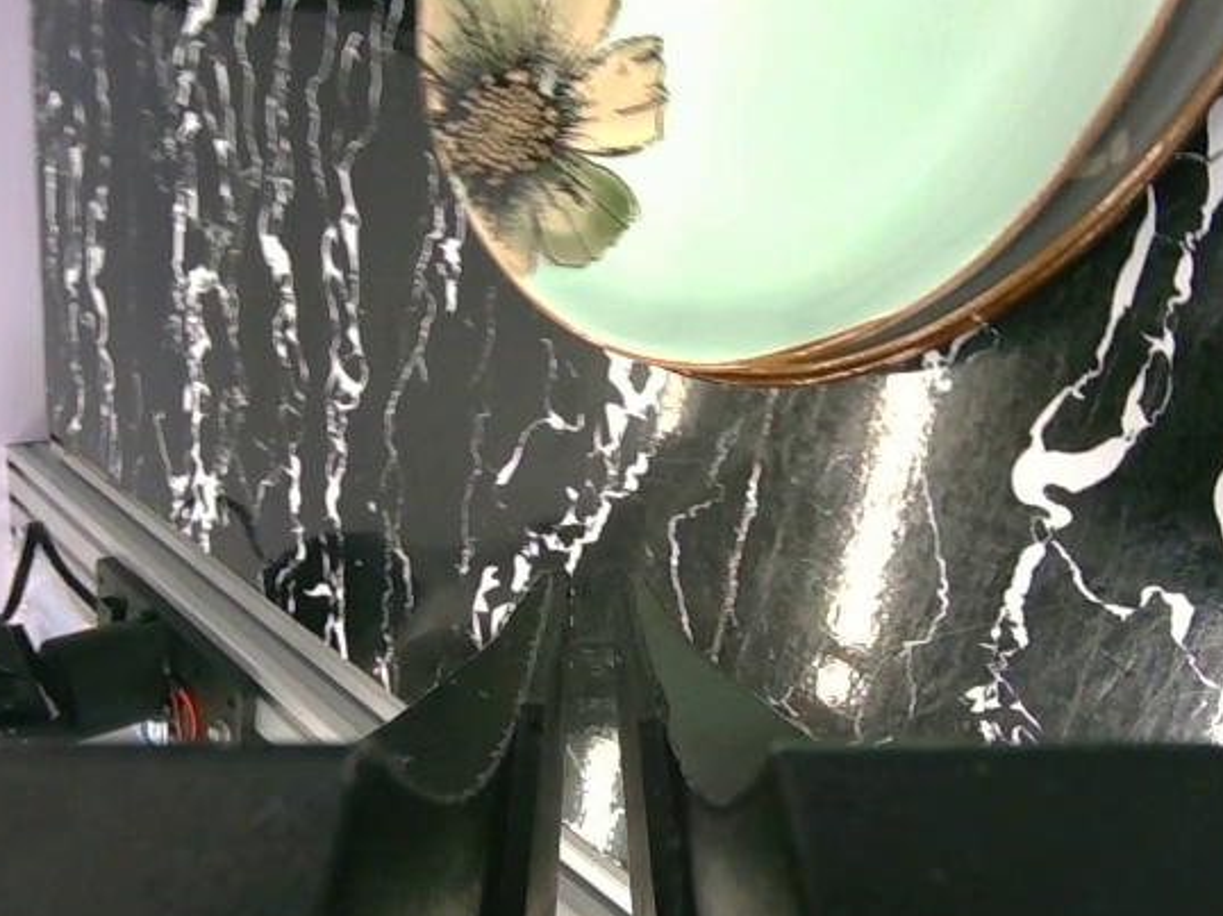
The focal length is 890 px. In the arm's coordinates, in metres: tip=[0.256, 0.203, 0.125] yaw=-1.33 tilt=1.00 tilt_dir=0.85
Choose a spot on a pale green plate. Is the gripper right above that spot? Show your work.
Pale green plate: at (730, 139)
Spot straight below the gripper: (883, 514)
Offset right in the image ≈ -0.023 m
Offset up in the image ≈ 0.092 m
Image right, in the arm's axes = (cos(yaw), sin(yaw)) = (cos(-1.33), sin(-1.33)) = (0.238, -0.971)
Image up, in the arm's axes = (-sin(yaw), cos(yaw)) = (0.971, 0.238)
Move = offset right * image right + offset up * image up = -0.023 * (0.238, -0.971) + 0.092 * (0.971, 0.238) = (0.084, 0.044) m
Goal = tip + move = (0.256, 0.203) + (0.084, 0.044) = (0.340, 0.247) m
Length of the move = sqrt(0.084^2 + 0.044^2) = 0.095 m
Lined up (within 0.02 m)? 0.095 >= 0.02, so no
